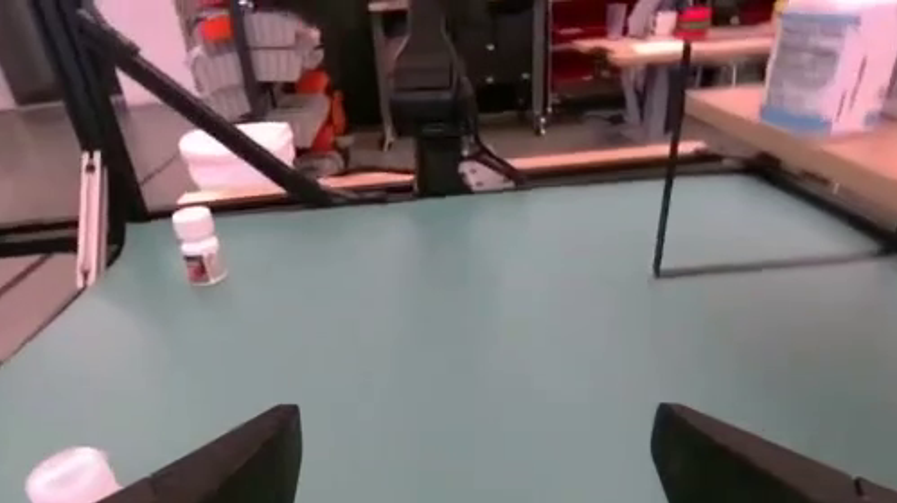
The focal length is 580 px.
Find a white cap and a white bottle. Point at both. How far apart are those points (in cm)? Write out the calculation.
White cap: pixel (71, 482), depth ≈ 24.9 cm
White bottle: pixel (838, 35), depth ≈ 26.9 cm
Gap in the image plane ≈ 40.3 cm
Depth gap = 26.9 - 24.9 = 2.0 cm
Distance = √(gap in the image plane² + depth gap²) = √(40.3² + 2.0²) = 40.3 cm
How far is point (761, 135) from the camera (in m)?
0.321
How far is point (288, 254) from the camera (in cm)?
57.5
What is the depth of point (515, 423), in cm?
34.2
